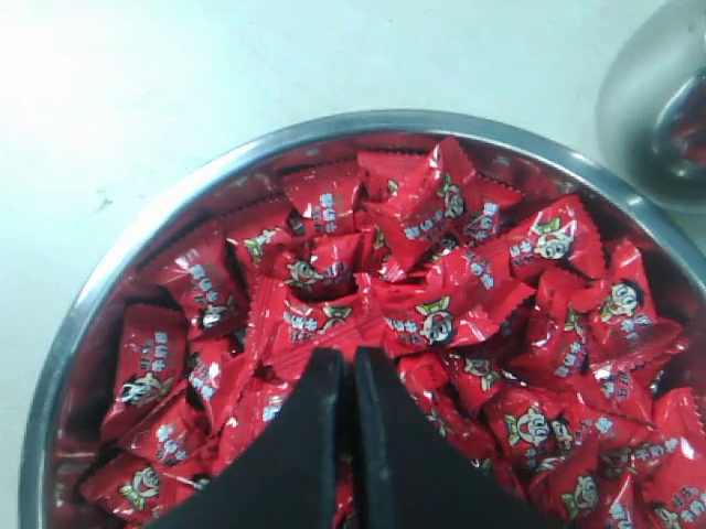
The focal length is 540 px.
The picture puts the small steel cup near (662, 99) at a depth of 15.8 centimetres.
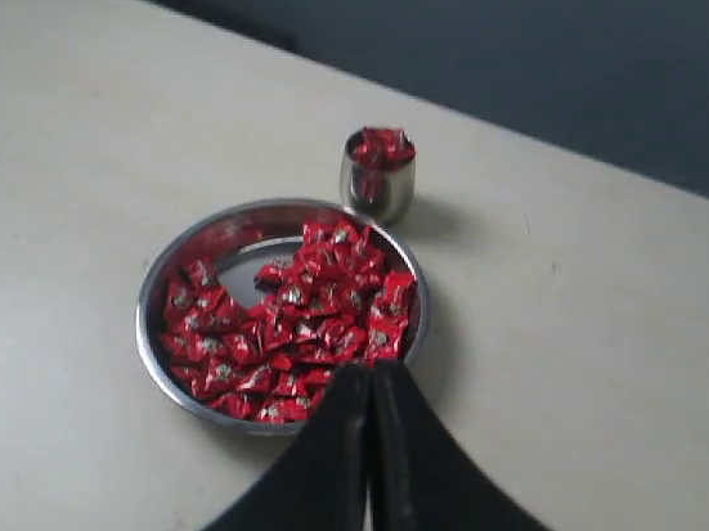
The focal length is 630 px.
The picture puts the small steel cup near (377, 188) at a depth of 57.5 centimetres.
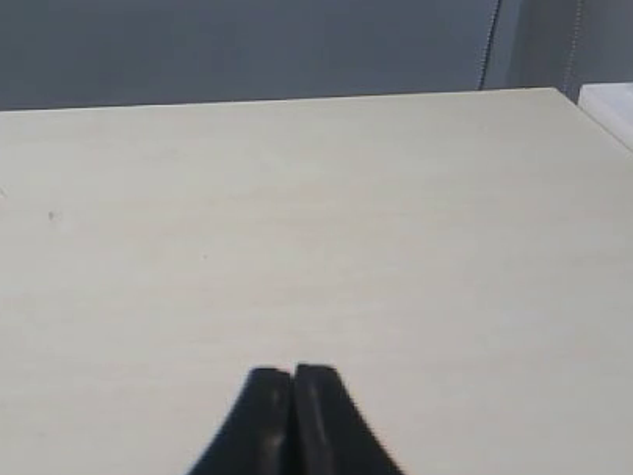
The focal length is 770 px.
The picture puts the point at (569, 458) at a depth of 36.2 centimetres.
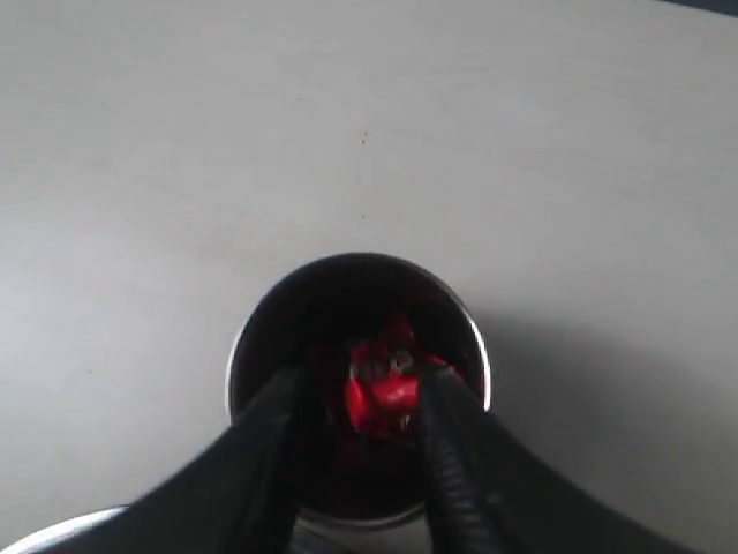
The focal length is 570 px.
The picture puts the red candy near (386, 394) at a depth of 16.2 centimetres.
